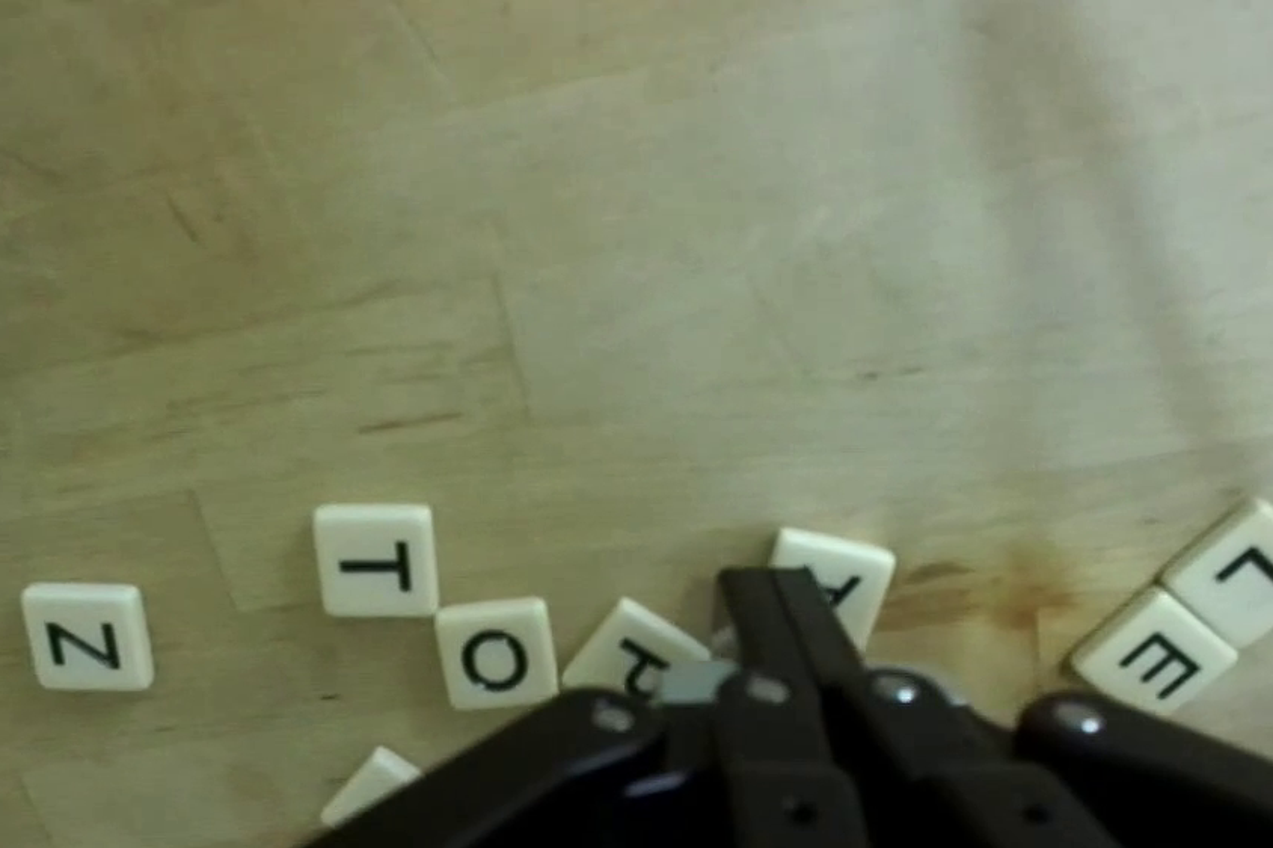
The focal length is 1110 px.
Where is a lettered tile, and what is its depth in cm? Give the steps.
Location: (86, 620)
Edge pixels: (29, 636), (148, 636)
Span in the image = 148 - 29 = 119 px
True span ~ 2.0 cm
Depth = focal length * true span / span in the image = 1110 * 2.0 / 119 = 18.7 cm
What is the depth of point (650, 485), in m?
0.175
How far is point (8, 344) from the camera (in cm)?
16.9
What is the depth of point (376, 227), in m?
0.159
